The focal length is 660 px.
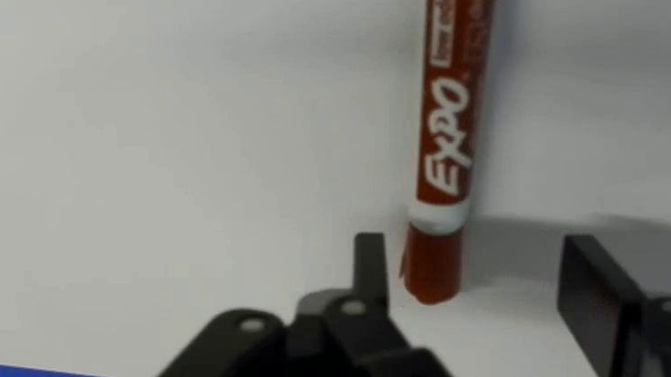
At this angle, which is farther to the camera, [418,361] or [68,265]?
[68,265]

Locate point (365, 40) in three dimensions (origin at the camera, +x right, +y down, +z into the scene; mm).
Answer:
(8, -40, 178)

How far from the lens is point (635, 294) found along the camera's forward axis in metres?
0.13

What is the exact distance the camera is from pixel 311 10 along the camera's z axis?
0.18 m

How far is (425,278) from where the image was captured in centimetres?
20.0

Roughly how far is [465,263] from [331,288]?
4.7 cm

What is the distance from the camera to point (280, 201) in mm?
212

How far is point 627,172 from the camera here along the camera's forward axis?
0.602 feet

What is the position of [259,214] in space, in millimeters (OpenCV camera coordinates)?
(-25, 9, 217)

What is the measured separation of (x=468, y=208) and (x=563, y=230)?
0.03 m

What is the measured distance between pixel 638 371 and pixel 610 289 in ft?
0.06

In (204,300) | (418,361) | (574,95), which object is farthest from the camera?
(204,300)

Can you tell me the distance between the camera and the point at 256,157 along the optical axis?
0.20 m

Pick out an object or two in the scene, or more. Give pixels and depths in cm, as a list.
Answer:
- marker (453, 84): 16.3 cm

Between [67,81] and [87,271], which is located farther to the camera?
[87,271]

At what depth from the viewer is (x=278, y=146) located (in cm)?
20.1

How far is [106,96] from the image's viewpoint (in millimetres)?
203

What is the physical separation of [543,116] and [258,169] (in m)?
0.09
